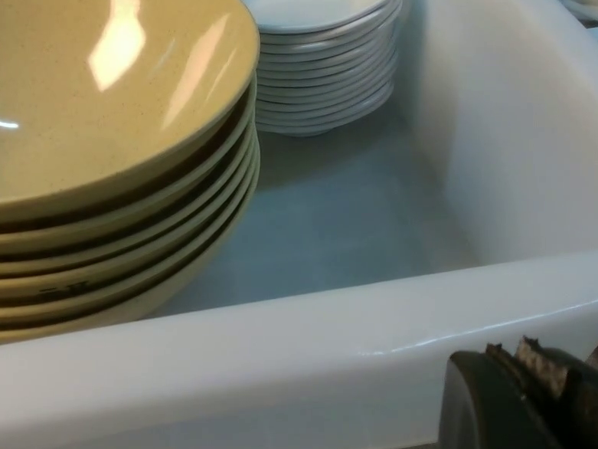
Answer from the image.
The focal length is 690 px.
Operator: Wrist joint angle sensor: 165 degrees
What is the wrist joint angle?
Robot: 165 degrees
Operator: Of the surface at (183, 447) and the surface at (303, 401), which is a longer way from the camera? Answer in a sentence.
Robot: The surface at (183, 447) is further away.
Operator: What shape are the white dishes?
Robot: The white dishes are round.
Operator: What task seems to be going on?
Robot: Handling stacked dishes
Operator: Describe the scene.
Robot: A stack of glossy tan bowls sits at the left inside a white, high-sided container or basin, with a stack of white dishes behind it. The floor of the container is empty on the right, and a dark gripper part shows at the lower right.
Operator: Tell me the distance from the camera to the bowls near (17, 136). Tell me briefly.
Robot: 387mm, roughly.
